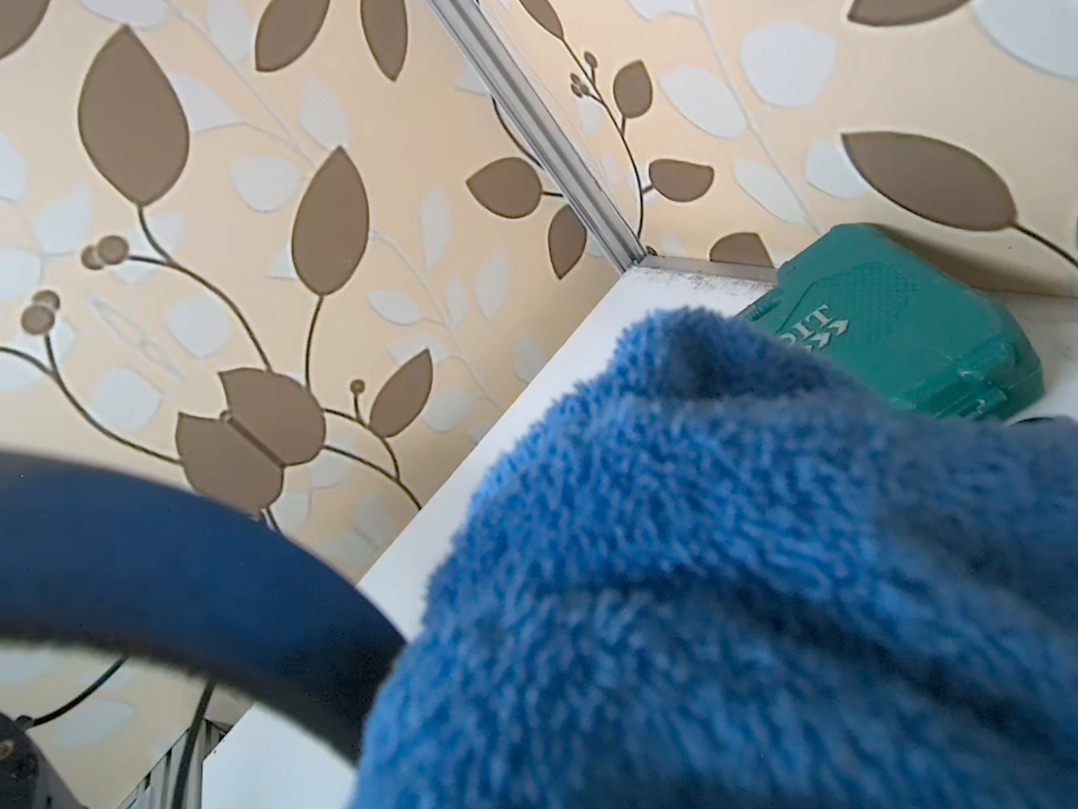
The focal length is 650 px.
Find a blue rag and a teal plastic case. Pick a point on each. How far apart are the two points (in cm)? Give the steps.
Blue rag: pixel (629, 726), depth ≈ 5.4 cm
Teal plastic case: pixel (927, 338), depth ≈ 38.0 cm
Difference in the image plane ≈ 23.7 cm
Depth difference = 38.0 - 5.4 = 32.6 cm
Distance = sqrt(difference in the image plane^2 + depth difference^2) = sqrt(23.7^2 + 32.6^2) = 40.3 cm
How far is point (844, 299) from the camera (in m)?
0.45
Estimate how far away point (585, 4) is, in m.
0.58
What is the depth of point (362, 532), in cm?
81.5
